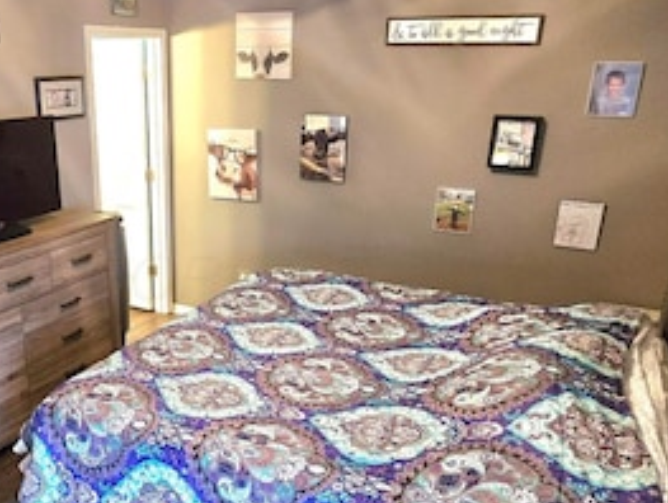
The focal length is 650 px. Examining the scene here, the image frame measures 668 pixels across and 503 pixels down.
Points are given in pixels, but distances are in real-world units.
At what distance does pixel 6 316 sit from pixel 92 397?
112 centimetres

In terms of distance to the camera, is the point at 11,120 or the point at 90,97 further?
the point at 90,97

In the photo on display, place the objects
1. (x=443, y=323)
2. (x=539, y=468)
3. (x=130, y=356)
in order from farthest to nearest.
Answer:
(x=443, y=323), (x=130, y=356), (x=539, y=468)

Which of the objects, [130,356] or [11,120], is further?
[11,120]

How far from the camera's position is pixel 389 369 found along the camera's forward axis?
99.4 inches

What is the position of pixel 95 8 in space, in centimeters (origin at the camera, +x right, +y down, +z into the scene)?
(-145, -145, 375)

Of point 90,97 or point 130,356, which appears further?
point 90,97

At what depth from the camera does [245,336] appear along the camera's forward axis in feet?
8.95

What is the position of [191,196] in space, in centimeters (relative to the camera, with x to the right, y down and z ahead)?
(-108, -39, 466)

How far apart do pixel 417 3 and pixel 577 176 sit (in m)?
1.31

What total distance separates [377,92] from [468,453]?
8.71 ft

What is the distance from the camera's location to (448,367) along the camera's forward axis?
2.56 metres

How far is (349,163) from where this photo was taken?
426 centimetres

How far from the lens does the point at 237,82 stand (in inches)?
171

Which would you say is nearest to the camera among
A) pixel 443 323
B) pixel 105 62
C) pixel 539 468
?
pixel 539 468

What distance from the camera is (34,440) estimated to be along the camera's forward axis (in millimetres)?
2083

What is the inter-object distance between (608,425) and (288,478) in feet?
3.20

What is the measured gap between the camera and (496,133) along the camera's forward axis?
3.97 meters

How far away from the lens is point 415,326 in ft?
9.69

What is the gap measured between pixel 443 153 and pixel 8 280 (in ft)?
8.43

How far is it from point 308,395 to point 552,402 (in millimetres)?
763

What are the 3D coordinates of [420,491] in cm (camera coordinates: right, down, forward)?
(21, 64, 179)

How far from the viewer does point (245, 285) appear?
10.9ft
